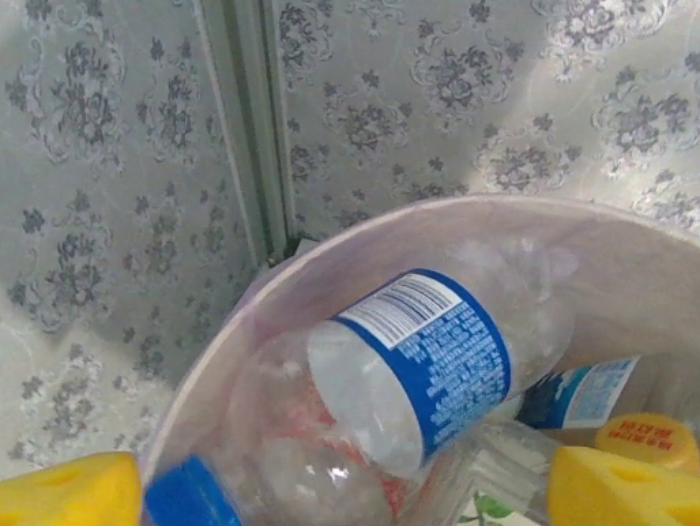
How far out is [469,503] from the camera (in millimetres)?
178

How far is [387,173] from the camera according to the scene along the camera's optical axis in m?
0.439

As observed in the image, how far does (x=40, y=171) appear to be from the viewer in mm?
221

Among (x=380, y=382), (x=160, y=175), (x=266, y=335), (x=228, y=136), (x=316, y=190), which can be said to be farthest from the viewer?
(x=316, y=190)

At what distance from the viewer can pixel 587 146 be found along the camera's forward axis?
354mm

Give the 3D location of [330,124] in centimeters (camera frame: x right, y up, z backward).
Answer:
(-1.5, 10.5, -41.2)

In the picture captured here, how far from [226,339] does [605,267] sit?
6.59 inches

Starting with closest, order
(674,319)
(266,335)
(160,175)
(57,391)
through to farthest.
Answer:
(266,335) < (674,319) < (57,391) < (160,175)

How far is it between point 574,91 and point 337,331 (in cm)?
24.2

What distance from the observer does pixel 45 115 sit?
21.6 centimetres

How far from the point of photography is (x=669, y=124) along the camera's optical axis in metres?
0.323

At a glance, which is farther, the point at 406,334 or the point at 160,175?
the point at 160,175

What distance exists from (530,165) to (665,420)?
238 mm

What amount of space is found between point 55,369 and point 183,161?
150mm

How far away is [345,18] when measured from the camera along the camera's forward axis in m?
0.329

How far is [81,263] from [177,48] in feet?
0.428

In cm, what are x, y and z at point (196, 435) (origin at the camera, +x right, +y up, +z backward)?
(-5.0, -5.6, -17.1)

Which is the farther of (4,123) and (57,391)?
(57,391)

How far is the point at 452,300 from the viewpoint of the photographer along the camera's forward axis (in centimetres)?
17.2

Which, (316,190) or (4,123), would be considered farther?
(316,190)

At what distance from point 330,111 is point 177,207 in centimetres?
13.3

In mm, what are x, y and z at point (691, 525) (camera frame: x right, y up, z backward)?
(45, -34, -70)

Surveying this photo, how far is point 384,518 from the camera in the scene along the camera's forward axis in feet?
0.621
